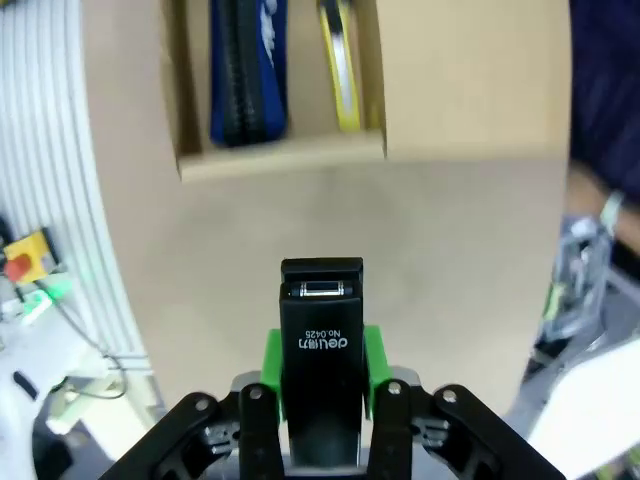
**What's the distance from my viewpoint to the box at 281,161?
A. 29.4 centimeters
B. 51.4 centimeters**
A.

**How much distance separates the camera from the surface at 302,333?
A. 11.6 centimeters
B. 21.2 centimeters**
A.

**Distance from camera to the yellow utility knife at 340,65: does it exceed 70 centimeters?
A. No
B. Yes**
A.

**The pouch at 248,70 and the black stapler at 320,341: which of them is farther from the lens?
A. the black stapler
B. the pouch**
B.

**What's the camera's distance to the surface at 544,196?
A. 41.2 centimeters
B. 76.2 centimeters**
A.

**Depth to the surface at 569,390, please.
A. 56.8 centimeters
B. 28.0 centimeters**
A.

